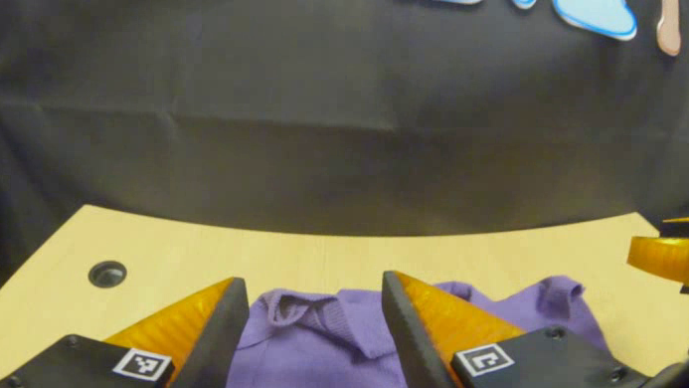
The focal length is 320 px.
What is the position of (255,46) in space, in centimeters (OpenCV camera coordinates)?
(-11.4, -21.4, 35.6)

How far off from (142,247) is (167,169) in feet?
0.492

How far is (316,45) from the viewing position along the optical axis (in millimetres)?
354

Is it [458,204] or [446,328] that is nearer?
[446,328]

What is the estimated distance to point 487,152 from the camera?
421 mm

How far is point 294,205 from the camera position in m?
0.477

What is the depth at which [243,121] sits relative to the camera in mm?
407

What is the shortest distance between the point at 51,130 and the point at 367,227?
0.657 meters

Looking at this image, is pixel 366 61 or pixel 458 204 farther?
pixel 458 204

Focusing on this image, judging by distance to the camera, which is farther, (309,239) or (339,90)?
(309,239)

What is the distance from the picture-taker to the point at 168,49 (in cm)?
35.7

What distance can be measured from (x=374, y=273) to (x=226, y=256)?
0.205 meters

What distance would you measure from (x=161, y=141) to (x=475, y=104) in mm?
465

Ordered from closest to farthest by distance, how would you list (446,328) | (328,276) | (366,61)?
(446,328)
(366,61)
(328,276)

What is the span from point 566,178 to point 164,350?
1.898 ft

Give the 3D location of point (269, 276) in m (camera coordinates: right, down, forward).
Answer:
(-0.095, 0.126, 0.401)

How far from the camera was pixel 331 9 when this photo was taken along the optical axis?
33.0 cm

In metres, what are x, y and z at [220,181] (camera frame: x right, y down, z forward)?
(-0.189, -0.017, 0.459)

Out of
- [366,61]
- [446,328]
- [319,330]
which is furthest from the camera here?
[366,61]

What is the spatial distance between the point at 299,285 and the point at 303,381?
160mm

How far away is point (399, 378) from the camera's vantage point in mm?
263

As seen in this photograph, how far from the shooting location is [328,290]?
0.391m

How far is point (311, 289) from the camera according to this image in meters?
0.391
